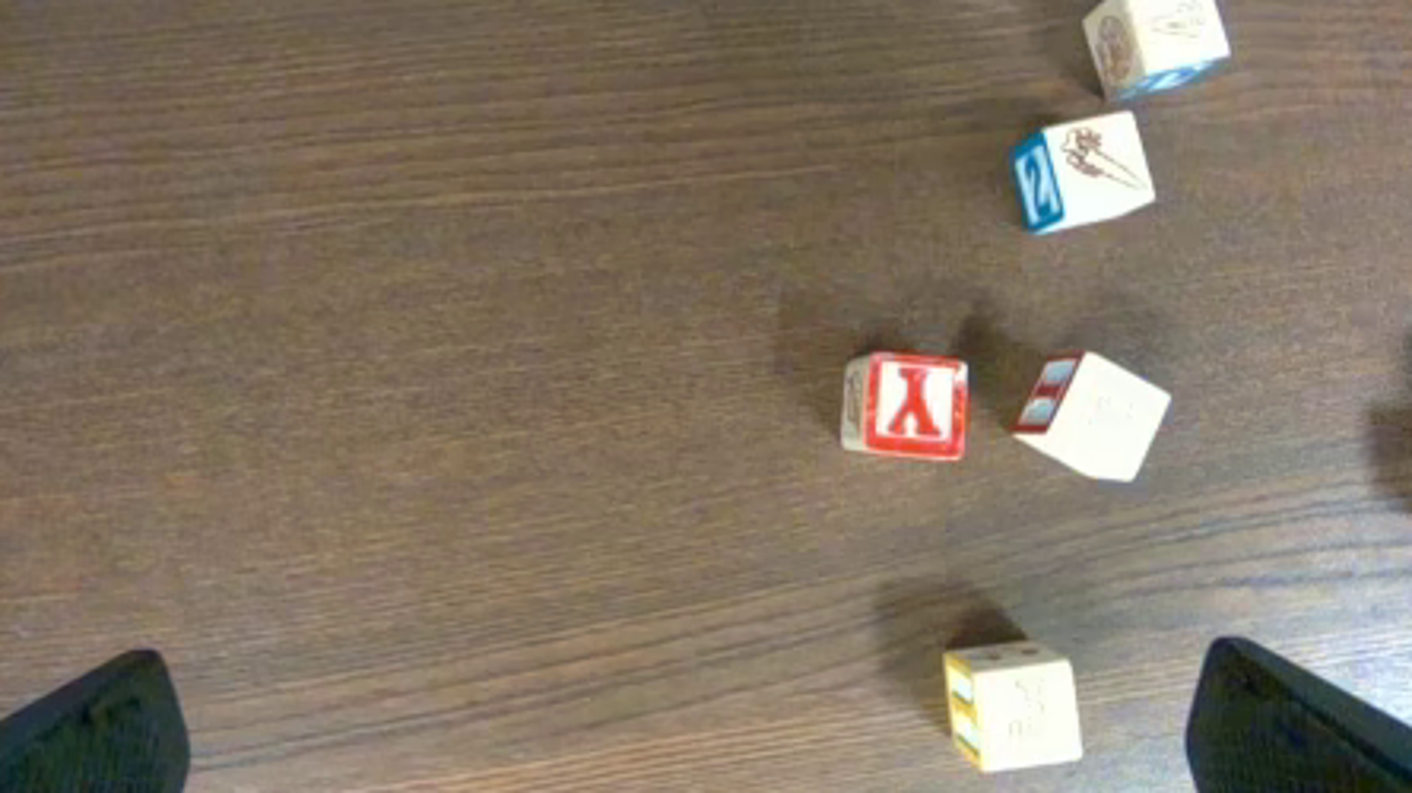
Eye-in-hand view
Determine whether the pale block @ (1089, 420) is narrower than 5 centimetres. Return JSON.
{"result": true}
